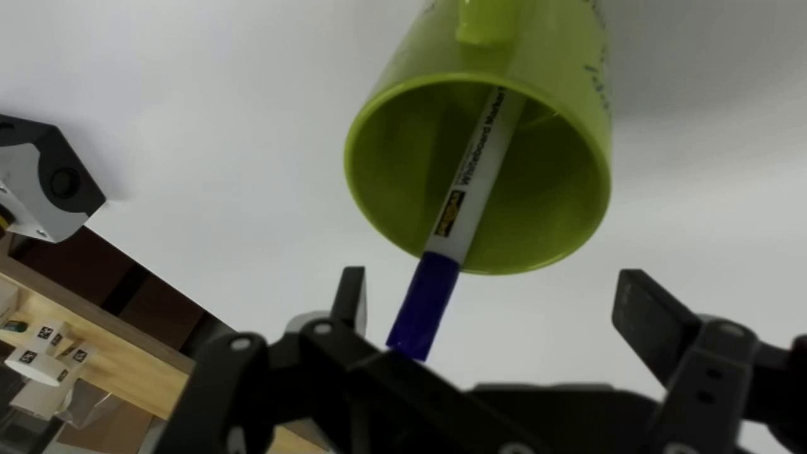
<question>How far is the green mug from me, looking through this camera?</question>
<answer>0.196 metres</answer>
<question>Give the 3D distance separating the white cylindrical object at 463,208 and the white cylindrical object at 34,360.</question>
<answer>1.058 metres</answer>
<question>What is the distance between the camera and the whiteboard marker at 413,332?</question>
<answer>0.160 metres</answer>
